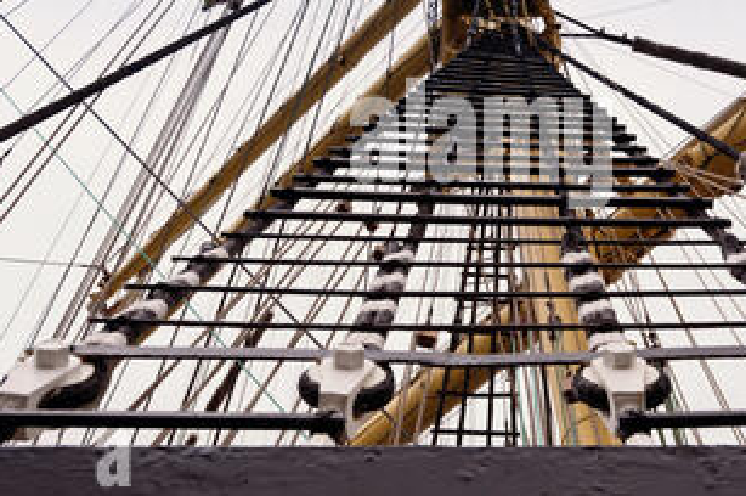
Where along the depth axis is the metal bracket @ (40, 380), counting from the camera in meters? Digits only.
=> 1.55
